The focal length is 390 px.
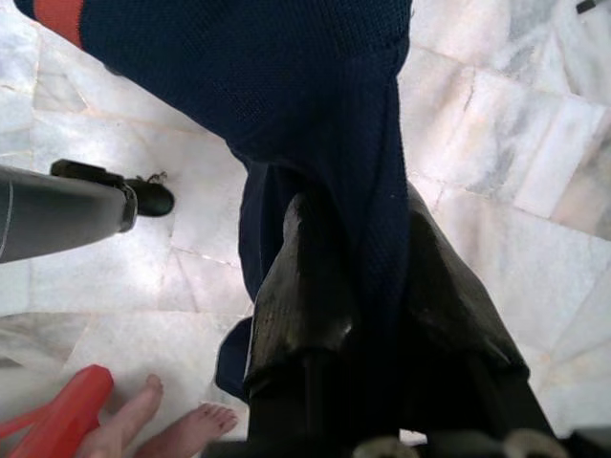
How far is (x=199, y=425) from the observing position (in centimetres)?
86.6

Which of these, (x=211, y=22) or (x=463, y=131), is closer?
(x=211, y=22)

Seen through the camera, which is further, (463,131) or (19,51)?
(463,131)

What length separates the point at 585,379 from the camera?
100.4 centimetres

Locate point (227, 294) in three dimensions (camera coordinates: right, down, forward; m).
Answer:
(-0.173, 0.145, 0.853)

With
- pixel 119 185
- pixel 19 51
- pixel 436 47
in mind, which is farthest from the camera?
pixel 436 47

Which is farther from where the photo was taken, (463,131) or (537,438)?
(463,131)

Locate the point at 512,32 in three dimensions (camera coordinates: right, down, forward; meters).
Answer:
(0.473, -0.450, 0.867)

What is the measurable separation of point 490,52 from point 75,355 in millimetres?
1144

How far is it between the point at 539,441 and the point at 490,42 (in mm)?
991

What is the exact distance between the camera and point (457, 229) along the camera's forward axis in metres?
0.91

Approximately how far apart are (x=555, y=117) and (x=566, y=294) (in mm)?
440

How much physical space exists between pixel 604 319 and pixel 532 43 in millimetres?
718

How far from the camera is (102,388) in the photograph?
818mm

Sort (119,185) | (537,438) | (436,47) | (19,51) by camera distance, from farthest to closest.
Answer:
(436,47)
(19,51)
(119,185)
(537,438)

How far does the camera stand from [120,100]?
744 mm

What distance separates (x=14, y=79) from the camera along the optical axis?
716 millimetres

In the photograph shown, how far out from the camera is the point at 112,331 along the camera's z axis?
0.83 metres

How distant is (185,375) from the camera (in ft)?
2.86

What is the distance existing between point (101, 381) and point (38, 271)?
267 mm

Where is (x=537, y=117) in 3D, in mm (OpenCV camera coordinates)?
(549, -264, 900)

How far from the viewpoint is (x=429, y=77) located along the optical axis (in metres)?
0.85

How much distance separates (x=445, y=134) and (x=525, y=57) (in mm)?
262
